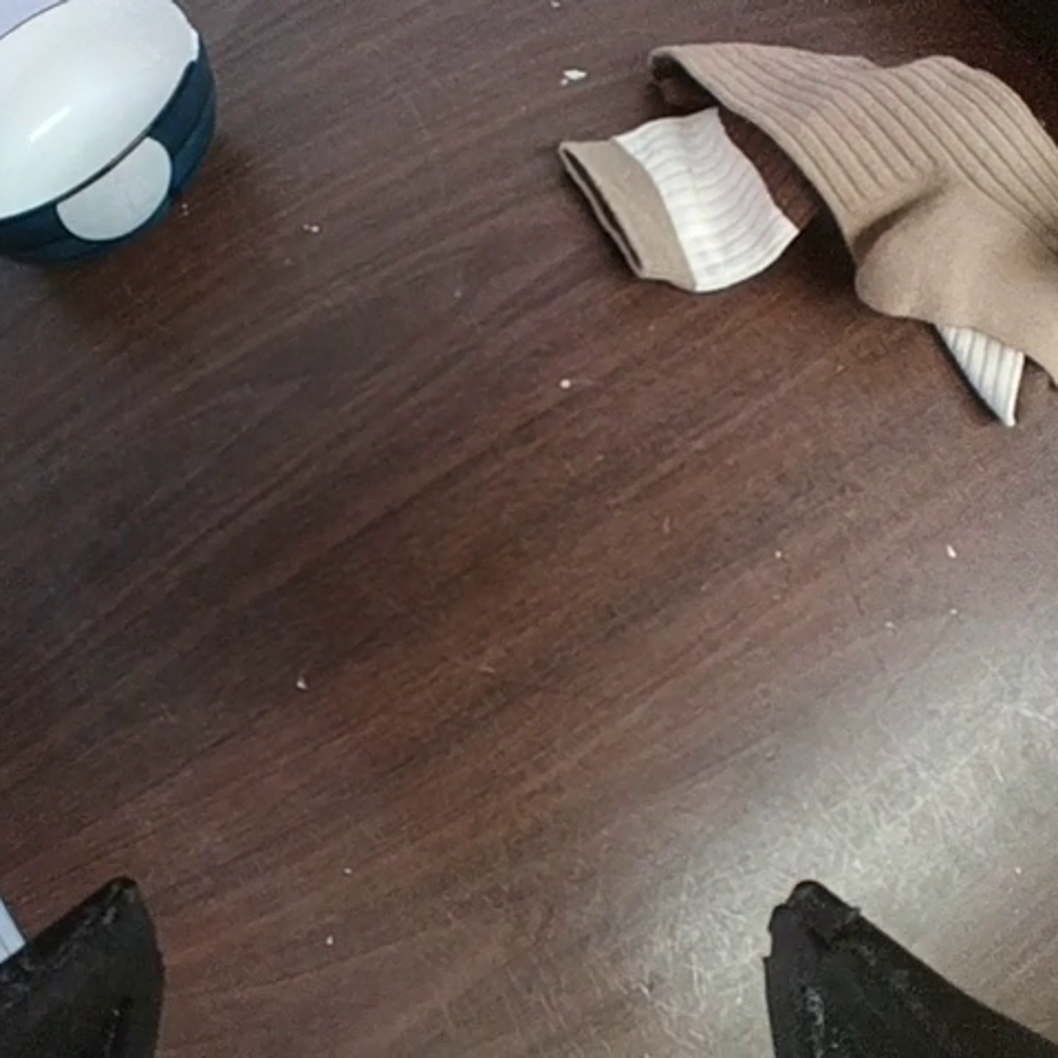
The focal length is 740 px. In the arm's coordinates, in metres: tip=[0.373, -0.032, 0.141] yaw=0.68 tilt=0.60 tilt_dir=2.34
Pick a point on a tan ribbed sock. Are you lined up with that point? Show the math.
Tan ribbed sock: at (977, 236)
Where the gripper would land if lowered vertically: (490, 795)
Offset right in the image: about 0.178 m
Offset up in the image: about 0.182 m
Image right, in the arm's axes = (cos(yaw), sin(yaw)) = (cos(0.68), sin(0.68)) = (0.778, 0.629)
Image up, in the arm's axes = (-sin(yaw), cos(yaw)) = (-0.629, 0.778)
Move = offset right * image right + offset up * image up = 0.178 * (0.778, 0.629) + 0.182 * (-0.629, 0.778) = (0.024, 0.254) m
Target = tip + move = (0.373, -0.032) + (0.024, 0.254) = (0.397, 0.222) m
Length of the move = sqrt(0.024^2 + 0.254^2) = 0.255 m
Lined up (within 0.02 m)? 0.255 >= 0.02, so no
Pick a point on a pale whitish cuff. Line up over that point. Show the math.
Pale whitish cuff: at (693, 219)
Where the gripper would land if lowered vertically: (490, 795)
Offset right in the image: about 0.076 m
Offset up in the image: about 0.196 m
Image right, in the arm's axes = (cos(yaw), sin(yaw)) = (cos(0.68), sin(0.68)) = (0.778, 0.629)
Image up, in the arm's axes = (-sin(yaw), cos(yaw)) = (-0.629, 0.778)
Move = offset right * image right + offset up * image up = 0.076 * (0.778, 0.629) + 0.196 * (-0.629, 0.778) = (-0.064, 0.200) m
Target = tip + move = (0.373, -0.032) + (-0.064, 0.200) = (0.309, 0.168) m
Length of the move = sqrt((-0.064)^2 + 0.200^2) = 0.210 m
Lined up before the move (within 0.02 m)? 0.210 >= 0.02, so no
